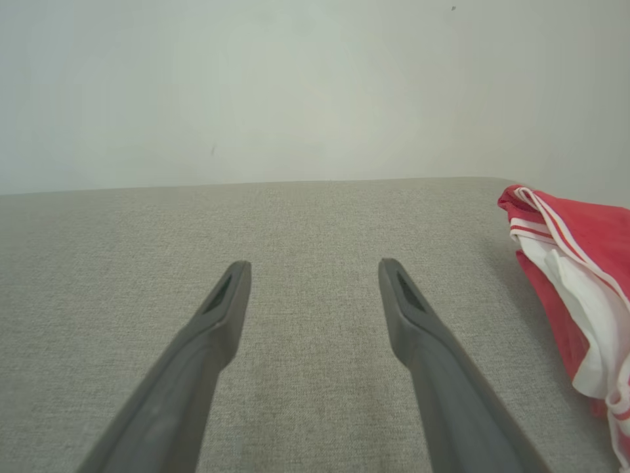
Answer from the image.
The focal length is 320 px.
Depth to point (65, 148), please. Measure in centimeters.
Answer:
57.0 cm.
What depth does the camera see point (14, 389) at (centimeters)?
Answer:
17.0 cm.
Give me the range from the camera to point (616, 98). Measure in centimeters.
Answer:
53.4 cm.
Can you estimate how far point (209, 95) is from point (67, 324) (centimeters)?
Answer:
43.3 cm.
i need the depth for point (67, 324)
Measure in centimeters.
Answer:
20.8 cm.
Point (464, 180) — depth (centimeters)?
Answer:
45.2 cm.
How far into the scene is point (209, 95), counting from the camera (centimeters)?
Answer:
53.6 cm.
